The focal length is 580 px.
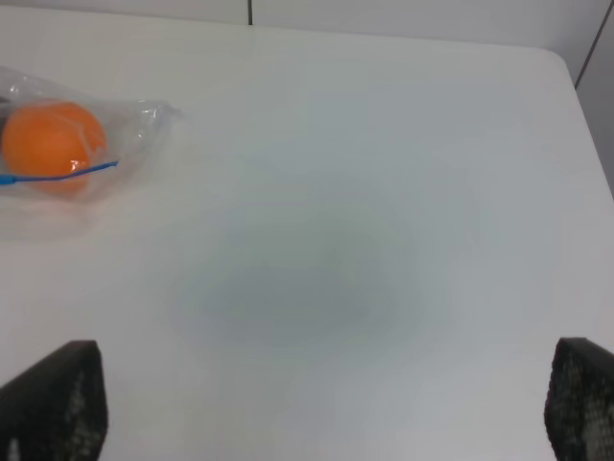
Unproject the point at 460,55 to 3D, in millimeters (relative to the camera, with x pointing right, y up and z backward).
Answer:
(168, 197, -657)

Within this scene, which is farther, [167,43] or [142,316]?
[167,43]

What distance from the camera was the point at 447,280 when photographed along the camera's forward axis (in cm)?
45.6

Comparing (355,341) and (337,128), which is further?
(337,128)

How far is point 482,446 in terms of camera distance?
0.374 m

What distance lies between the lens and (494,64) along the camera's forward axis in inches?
25.56

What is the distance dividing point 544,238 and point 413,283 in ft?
0.410

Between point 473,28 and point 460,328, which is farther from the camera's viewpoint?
point 473,28

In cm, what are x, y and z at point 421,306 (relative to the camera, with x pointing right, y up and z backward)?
(8.5, -5.6, -43.9)

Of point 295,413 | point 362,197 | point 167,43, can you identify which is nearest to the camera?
point 295,413

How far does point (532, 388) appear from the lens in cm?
40.2

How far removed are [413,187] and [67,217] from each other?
29.4 cm

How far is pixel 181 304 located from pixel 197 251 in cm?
5.1

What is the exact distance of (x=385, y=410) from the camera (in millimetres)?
386

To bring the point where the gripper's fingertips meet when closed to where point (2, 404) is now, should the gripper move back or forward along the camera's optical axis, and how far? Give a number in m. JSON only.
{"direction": "back", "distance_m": 0.029}

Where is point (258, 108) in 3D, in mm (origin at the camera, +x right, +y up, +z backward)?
(-50, 122, -579)

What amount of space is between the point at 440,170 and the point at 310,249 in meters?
0.153

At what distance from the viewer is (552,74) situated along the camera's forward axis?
645 mm

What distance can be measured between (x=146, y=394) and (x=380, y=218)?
0.759ft

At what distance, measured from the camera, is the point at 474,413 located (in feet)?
1.272

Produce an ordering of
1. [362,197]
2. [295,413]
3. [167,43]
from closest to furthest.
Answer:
1. [295,413]
2. [362,197]
3. [167,43]

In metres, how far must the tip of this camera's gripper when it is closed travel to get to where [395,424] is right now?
0.282

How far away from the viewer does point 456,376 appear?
1.326 ft

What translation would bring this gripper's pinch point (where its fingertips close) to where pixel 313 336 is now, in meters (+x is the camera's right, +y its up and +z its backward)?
(0.001, -0.045, -0.298)

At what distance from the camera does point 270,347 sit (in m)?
0.412

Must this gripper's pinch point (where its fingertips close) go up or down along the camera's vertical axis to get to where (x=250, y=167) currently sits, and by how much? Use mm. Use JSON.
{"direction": "up", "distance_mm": 87}

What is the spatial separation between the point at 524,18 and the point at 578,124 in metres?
0.141
